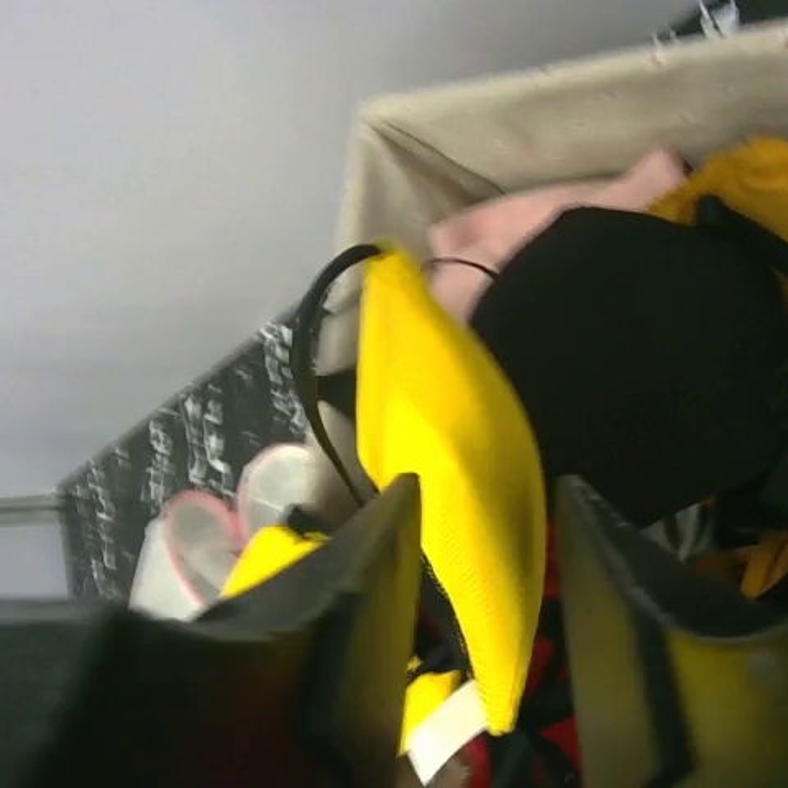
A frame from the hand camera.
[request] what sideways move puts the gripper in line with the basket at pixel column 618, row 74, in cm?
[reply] right: 5.2cm
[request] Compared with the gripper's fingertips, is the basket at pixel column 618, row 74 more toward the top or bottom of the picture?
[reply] top
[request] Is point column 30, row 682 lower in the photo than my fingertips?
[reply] yes
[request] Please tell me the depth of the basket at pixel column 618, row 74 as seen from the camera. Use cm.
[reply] 25.4cm
